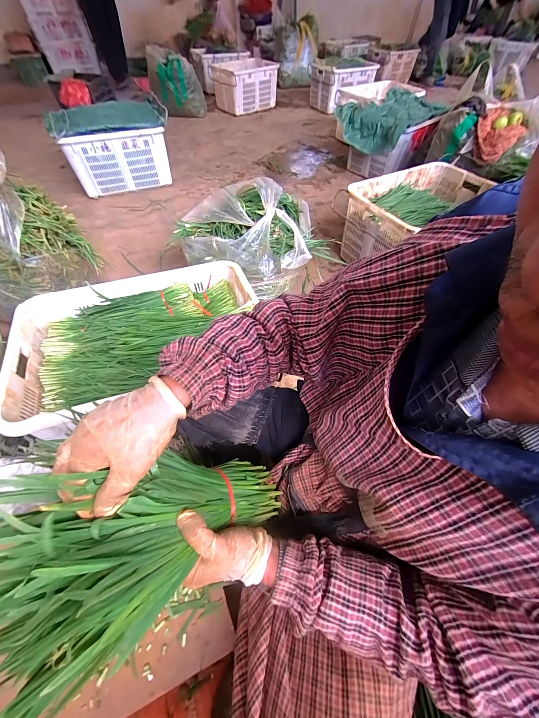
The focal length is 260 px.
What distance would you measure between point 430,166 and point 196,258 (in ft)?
3.852

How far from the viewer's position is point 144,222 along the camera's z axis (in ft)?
4.867

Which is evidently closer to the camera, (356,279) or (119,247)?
(356,279)

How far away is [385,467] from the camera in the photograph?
0.281 m

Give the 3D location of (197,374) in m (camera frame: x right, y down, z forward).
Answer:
(-0.073, 0.016, 0.268)

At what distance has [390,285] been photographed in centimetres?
26.2

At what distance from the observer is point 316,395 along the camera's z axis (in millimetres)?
447

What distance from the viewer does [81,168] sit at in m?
1.417

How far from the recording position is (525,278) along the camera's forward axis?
0.172m

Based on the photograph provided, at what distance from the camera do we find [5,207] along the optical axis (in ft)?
2.414

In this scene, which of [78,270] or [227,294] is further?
[78,270]

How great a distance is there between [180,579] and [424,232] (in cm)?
41.0

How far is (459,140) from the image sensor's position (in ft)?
3.951

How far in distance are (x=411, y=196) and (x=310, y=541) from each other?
1.330 meters

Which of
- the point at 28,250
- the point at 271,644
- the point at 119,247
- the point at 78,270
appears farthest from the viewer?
the point at 119,247

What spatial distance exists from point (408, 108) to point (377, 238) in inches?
46.78

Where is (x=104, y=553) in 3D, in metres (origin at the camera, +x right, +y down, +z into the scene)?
(-0.135, 0.159, 0.216)

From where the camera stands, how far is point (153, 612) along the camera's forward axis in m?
0.223

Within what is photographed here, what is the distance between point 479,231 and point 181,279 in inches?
31.04

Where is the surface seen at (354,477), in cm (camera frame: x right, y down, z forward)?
(9.8, 13.7, 30.7)

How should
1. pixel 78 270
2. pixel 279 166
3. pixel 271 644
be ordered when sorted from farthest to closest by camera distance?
1. pixel 279 166
2. pixel 78 270
3. pixel 271 644

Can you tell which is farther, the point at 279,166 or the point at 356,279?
the point at 279,166

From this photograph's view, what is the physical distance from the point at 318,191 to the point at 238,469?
186.2cm
